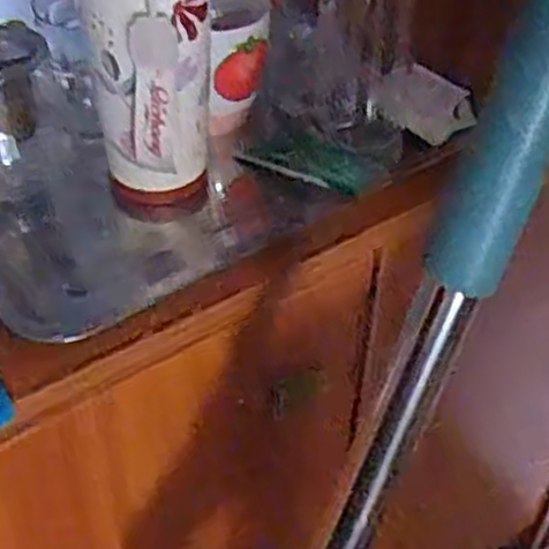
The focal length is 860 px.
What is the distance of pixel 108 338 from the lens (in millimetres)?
480

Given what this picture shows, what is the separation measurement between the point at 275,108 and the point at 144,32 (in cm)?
18.1

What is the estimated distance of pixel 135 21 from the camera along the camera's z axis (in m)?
0.458

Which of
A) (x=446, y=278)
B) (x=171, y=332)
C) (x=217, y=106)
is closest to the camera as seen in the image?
(x=446, y=278)

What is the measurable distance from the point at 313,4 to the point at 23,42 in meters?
0.200

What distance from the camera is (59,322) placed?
488 mm

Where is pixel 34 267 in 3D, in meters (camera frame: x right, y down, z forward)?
(-0.153, -0.005, 0.538)

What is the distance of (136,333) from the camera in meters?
0.488

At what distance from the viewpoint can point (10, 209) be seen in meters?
0.574

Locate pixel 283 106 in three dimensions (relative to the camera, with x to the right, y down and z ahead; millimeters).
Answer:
(6, -124, 628)

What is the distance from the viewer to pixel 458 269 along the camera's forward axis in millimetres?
348

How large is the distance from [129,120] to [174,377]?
18.6 centimetres

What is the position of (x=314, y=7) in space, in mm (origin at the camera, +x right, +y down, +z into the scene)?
(28, -185, 584)

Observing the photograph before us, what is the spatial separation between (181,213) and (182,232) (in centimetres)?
1.3

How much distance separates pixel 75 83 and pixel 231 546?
0.377 metres

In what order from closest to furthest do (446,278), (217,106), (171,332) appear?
1. (446,278)
2. (171,332)
3. (217,106)

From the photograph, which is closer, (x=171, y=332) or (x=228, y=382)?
(x=171, y=332)

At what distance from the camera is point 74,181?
0.623m

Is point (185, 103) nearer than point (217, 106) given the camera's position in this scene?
Yes

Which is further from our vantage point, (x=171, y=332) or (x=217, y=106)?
(x=217, y=106)

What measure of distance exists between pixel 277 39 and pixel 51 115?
0.170 metres

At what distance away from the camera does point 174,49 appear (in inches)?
18.67

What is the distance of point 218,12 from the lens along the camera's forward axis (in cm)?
55.0
